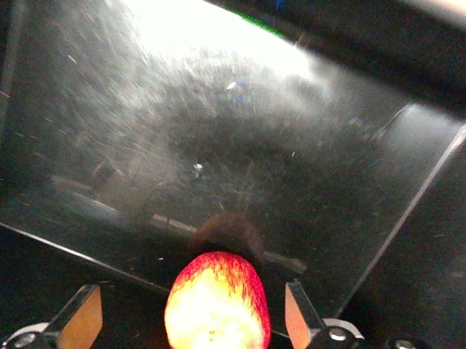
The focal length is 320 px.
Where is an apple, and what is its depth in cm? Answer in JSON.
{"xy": [216, 310], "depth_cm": 19.1}
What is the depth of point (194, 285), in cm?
20.3
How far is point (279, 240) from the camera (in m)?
0.237
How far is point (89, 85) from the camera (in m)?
0.214
